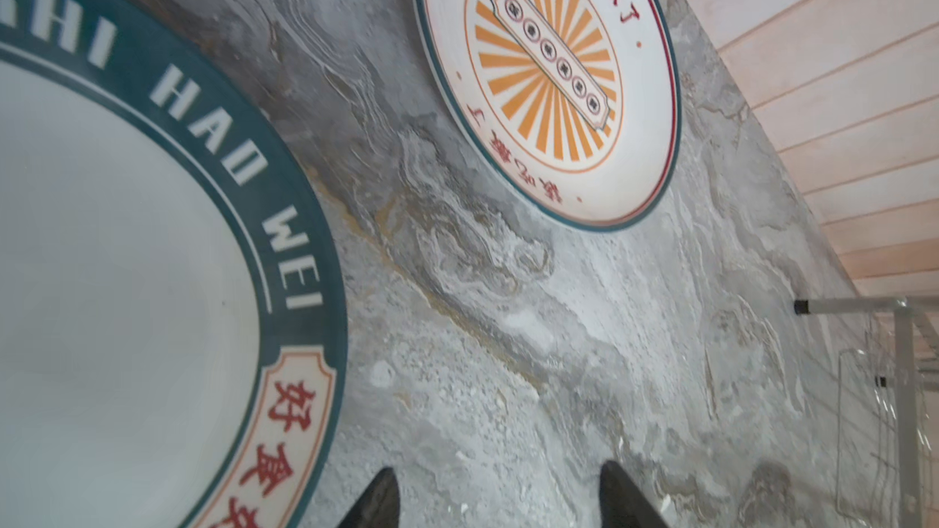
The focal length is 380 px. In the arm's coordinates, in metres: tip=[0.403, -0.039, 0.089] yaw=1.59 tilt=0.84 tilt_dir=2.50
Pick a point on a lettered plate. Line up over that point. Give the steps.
Lettered plate: pixel (117, 271)
Going straight down, the gripper lands at: (389, 428)
Error right in the image ~ -0.086 m
Error up in the image ~ 0.053 m
Image right, in the arm's axes = (cos(yaw), sin(yaw)) = (cos(1.59), sin(1.59)) = (-0.019, 1.000)
Image up, in the arm's axes = (-sin(yaw), cos(yaw)) = (-1.000, -0.019)
Move = error right * image right + error up * image up = -0.086 * (-0.019, 1.000) + 0.053 * (-1.000, -0.019) = (-0.051, -0.087) m
New position = tip + move = (0.403, -0.039) + (-0.051, -0.087) = (0.352, -0.126) m
Length of the move = sqrt((-0.051)**2 + (-0.087)**2) = 0.101 m
Lined up before the move (within 0.02 m)? 0.101 >= 0.02, so no
